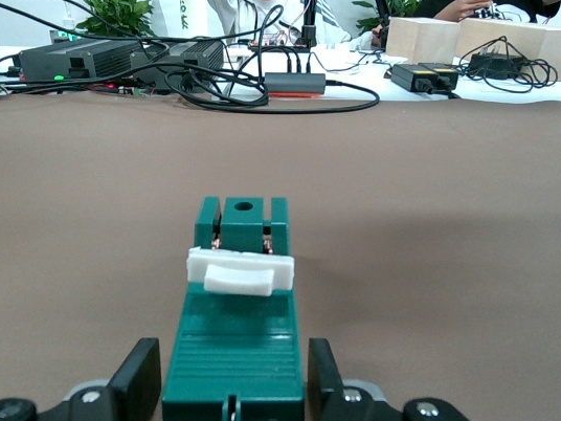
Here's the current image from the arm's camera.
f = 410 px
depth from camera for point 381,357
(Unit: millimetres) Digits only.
170
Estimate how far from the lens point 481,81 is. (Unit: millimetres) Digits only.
785
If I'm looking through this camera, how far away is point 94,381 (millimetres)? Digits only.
147
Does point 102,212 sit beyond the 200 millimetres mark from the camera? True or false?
true
